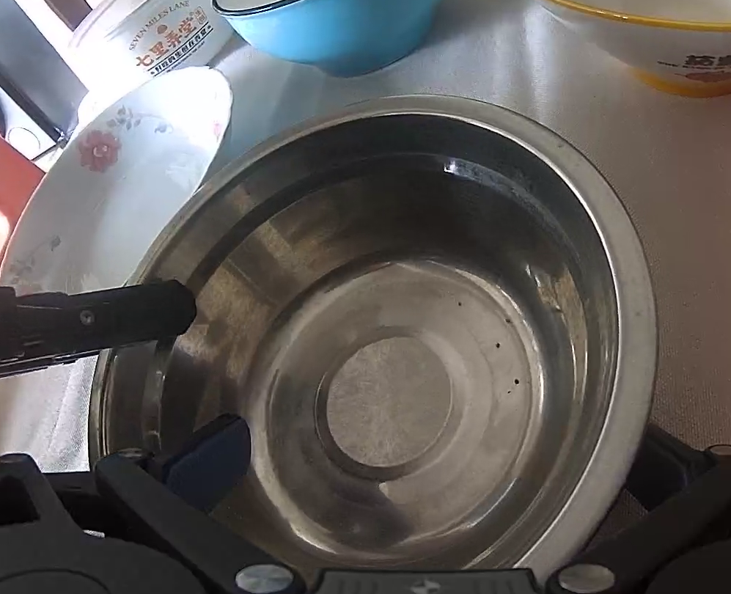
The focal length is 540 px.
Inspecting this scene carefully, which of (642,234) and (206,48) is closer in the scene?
(642,234)

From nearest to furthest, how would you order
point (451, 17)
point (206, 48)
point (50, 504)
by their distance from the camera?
1. point (50, 504)
2. point (451, 17)
3. point (206, 48)

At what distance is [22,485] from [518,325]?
125 millimetres

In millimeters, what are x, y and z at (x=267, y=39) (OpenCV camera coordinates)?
(-51, -128, 251)

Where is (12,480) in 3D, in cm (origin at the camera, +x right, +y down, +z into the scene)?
(-6.0, 3.0, 7.4)

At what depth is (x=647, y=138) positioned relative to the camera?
0.189 metres

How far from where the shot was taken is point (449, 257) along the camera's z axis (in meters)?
0.160

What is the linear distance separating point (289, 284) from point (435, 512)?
0.084m

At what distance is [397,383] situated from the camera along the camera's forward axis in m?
0.165

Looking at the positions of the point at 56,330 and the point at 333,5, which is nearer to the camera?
the point at 56,330

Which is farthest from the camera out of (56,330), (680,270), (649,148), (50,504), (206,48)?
(206,48)

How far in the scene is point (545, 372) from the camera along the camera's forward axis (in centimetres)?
13.6

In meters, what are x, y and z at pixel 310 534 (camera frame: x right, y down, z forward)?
(-0.018, 0.070, 0.152)

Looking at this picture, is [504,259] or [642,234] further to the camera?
[642,234]

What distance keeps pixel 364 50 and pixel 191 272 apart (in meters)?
0.155

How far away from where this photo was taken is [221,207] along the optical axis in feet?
0.549

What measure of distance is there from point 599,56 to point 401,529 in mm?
218

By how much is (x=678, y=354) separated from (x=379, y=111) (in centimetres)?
11.5

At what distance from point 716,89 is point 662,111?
0.026 metres

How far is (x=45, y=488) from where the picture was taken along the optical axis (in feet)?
0.239

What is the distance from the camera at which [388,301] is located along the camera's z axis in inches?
6.70

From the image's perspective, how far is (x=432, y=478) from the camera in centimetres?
14.9

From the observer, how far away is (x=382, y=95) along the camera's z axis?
0.270m
